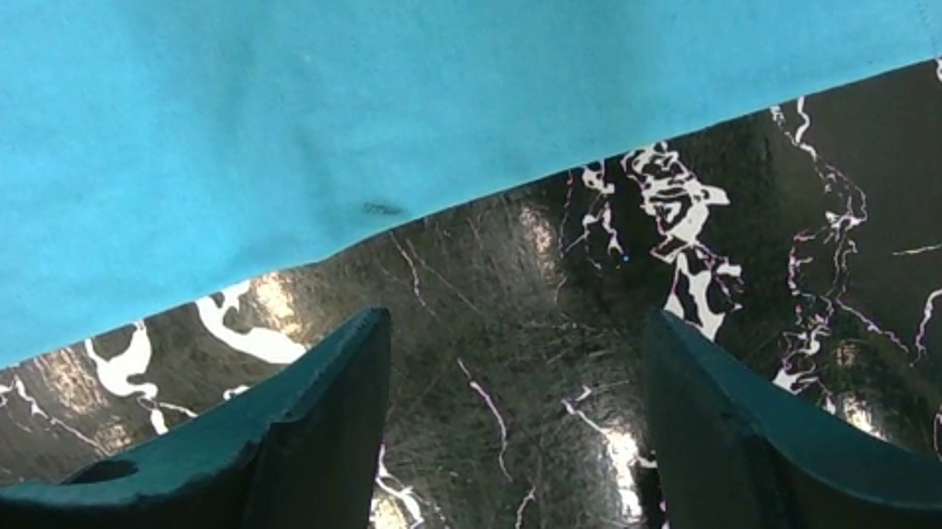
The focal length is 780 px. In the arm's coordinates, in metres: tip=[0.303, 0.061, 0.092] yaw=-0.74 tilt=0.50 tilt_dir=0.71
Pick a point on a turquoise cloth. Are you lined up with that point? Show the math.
Turquoise cloth: pixel (235, 8)
Going straight down, the gripper lands at: (499, 194)
Error right in the picture: about -0.067 m
Error up in the picture: about 0.054 m
Picture right, in the arm's axes = (cos(yaw), sin(yaw)) = (cos(-0.74), sin(-0.74)) = (0.738, -0.674)
Picture up, in the arm's axes = (-sin(yaw), cos(yaw)) = (0.674, 0.738)
Move = error right * picture right + error up * picture up = -0.067 * (0.738, -0.674) + 0.054 * (0.674, 0.738) = (-0.013, 0.085) m
Goal = tip + move = (0.303, 0.061) + (-0.013, 0.085) = (0.290, 0.146) m
Length of the move = sqrt((-0.013)^2 + 0.085^2) = 0.086 m
Lined up (within 0.02 m)? 0.086 >= 0.02, so no
